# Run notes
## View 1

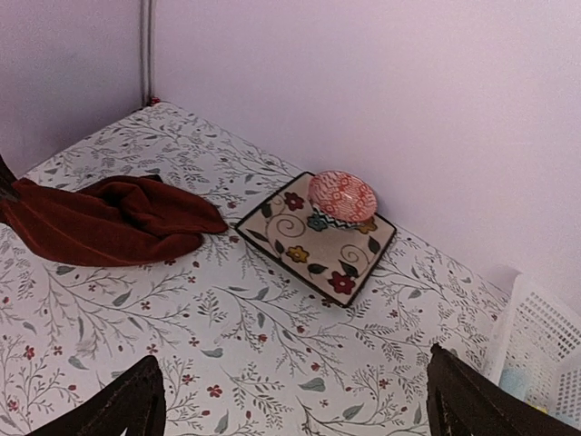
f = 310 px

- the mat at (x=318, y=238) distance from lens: 49.8 cm
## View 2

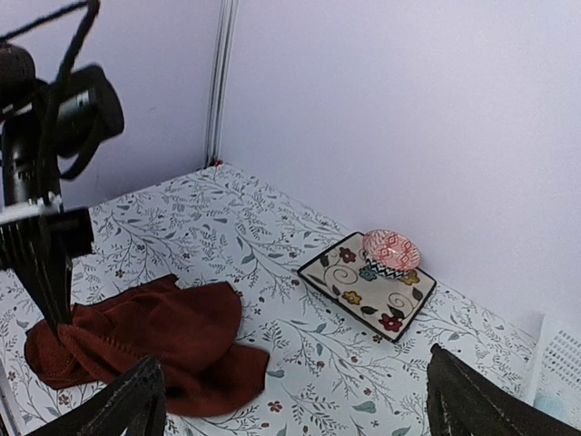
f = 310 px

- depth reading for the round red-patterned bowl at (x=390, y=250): 60.1 cm
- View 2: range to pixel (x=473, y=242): 52.9 cm
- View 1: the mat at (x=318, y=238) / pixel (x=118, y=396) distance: 44.3 cm
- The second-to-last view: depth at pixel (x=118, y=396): 6.5 cm
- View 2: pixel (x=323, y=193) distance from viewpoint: 71.6 cm
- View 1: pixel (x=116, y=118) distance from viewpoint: 70.1 cm
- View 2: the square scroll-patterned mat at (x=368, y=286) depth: 54.0 cm
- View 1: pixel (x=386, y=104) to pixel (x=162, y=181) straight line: 41.0 cm
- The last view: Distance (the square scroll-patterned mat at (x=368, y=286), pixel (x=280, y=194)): 34.8 cm
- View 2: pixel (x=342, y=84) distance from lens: 59.4 cm
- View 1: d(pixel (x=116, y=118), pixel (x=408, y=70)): 70.4 cm
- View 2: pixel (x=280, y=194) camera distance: 78.6 cm
